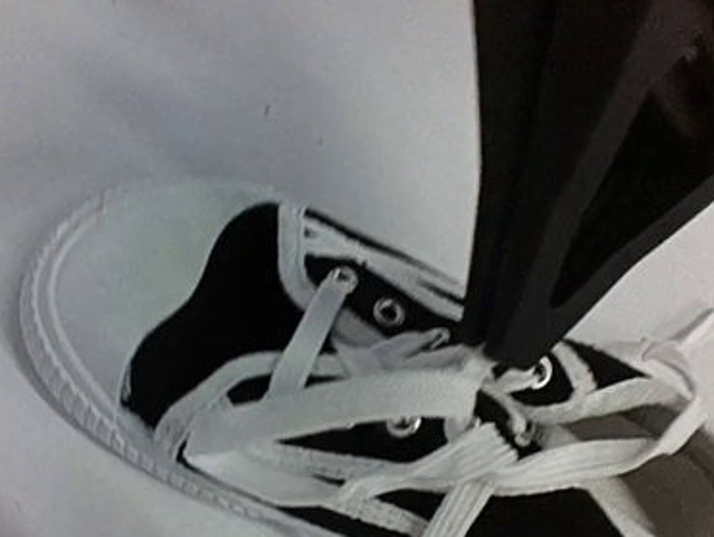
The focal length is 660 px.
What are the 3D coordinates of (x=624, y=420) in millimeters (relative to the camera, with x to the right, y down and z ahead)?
(70, 39, 158)

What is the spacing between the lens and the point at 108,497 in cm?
17.7

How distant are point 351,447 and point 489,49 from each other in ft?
0.306

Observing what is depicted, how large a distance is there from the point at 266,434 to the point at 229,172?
0.385 feet

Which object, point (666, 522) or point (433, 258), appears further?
point (433, 258)

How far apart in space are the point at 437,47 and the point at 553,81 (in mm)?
198

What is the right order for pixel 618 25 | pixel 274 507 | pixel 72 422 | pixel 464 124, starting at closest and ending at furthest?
pixel 618 25, pixel 274 507, pixel 72 422, pixel 464 124

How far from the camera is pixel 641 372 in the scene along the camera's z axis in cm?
16.4

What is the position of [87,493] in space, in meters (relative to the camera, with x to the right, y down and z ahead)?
(-0.079, 0.067, 0.176)

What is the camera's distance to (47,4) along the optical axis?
0.247 metres

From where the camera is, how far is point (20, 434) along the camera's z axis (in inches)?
6.95

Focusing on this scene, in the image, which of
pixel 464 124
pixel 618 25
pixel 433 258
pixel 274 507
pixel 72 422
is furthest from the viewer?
pixel 464 124

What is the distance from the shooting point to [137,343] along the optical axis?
160 mm

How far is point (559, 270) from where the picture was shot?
0.122 meters

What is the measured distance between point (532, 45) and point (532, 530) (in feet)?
0.352

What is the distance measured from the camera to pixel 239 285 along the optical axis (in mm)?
175

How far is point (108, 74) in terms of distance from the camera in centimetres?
24.0

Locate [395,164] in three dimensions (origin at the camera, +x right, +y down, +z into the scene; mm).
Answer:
(15, -41, 258)

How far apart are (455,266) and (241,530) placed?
0.404 feet

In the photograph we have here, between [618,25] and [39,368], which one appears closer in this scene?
[618,25]

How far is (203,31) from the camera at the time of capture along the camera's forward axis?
26.2 cm

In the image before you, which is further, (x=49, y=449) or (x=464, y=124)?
(x=464, y=124)

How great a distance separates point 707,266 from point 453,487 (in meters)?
0.213
